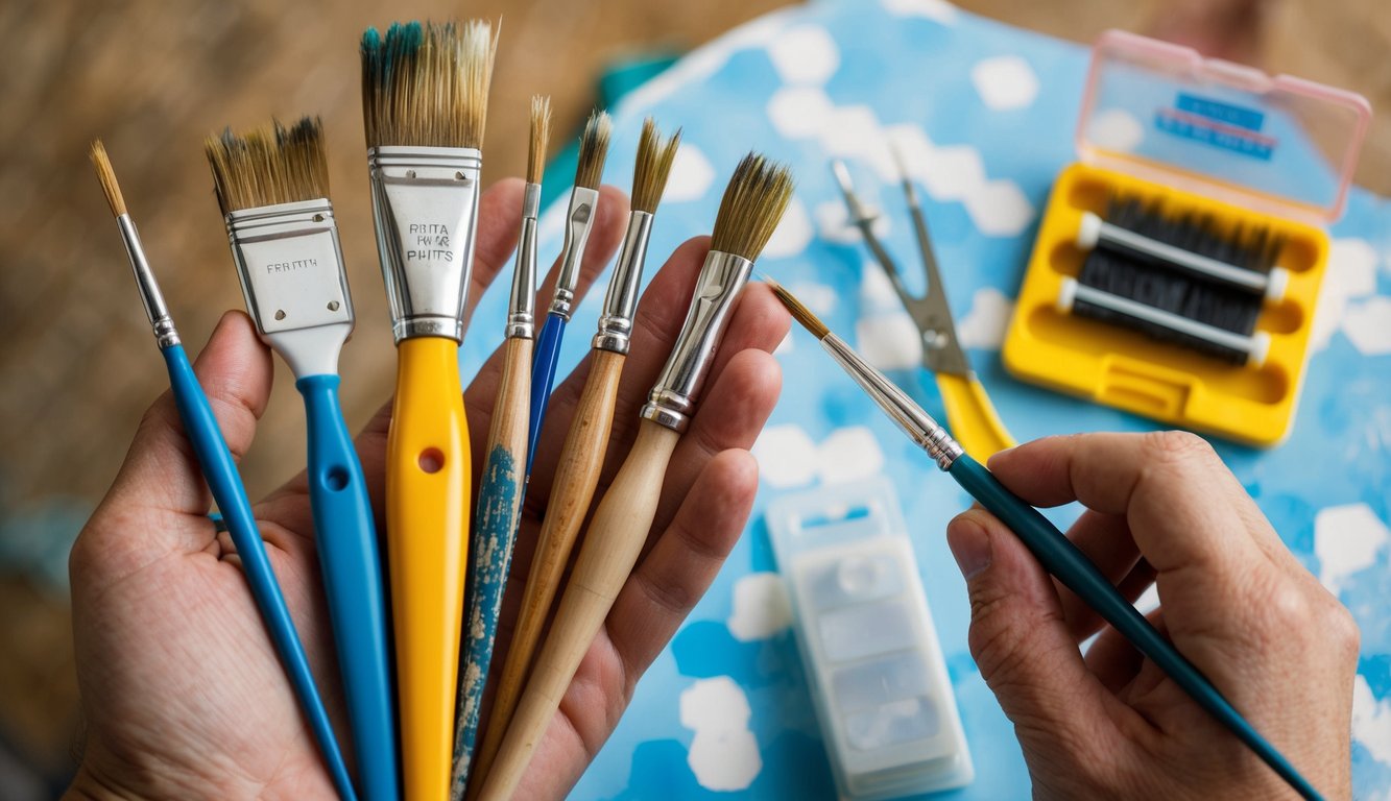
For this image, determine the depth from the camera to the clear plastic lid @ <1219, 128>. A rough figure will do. 527 mm
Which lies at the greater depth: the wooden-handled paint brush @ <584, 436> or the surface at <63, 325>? The surface at <63, 325>
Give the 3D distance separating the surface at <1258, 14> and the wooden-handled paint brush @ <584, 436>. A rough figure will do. 424 mm
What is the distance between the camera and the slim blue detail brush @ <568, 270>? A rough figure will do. 432 mm
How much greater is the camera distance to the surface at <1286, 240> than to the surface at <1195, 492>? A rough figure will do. 134 mm
